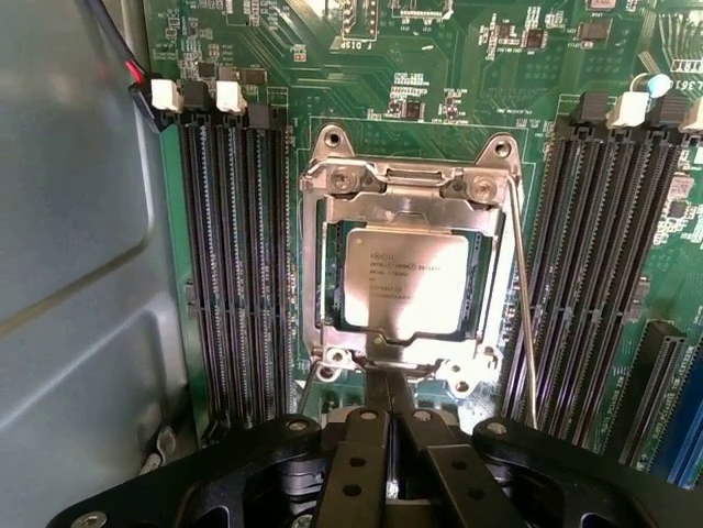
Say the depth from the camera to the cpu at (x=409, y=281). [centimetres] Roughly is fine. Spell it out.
fifteen centimetres
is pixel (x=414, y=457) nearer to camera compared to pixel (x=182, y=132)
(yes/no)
yes
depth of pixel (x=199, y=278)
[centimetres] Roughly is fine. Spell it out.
seventeen centimetres
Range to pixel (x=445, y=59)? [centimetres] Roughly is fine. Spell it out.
thirteen centimetres
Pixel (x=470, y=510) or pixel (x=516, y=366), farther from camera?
pixel (x=516, y=366)
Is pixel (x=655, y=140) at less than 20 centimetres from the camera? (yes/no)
yes
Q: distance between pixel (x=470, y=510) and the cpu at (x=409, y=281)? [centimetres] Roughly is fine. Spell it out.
nine centimetres
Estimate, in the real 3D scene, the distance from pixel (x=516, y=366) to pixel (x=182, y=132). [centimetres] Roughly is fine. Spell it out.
fifteen centimetres
